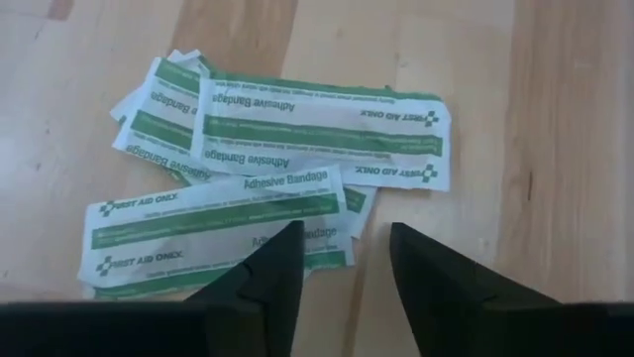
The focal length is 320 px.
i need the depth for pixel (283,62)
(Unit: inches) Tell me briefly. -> The estimated depth of pixel (283,62) from the camera is 4.7in.
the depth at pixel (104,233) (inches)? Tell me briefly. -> From the viewpoint of this photo, pixel (104,233) is 4.2in away.
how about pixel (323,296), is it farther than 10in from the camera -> no
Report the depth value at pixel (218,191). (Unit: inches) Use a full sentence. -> The distance from the camera to pixel (218,191) comes out to 4.1in.
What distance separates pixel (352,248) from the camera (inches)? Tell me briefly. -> In this image, the depth of pixel (352,248) is roughly 4.2in.
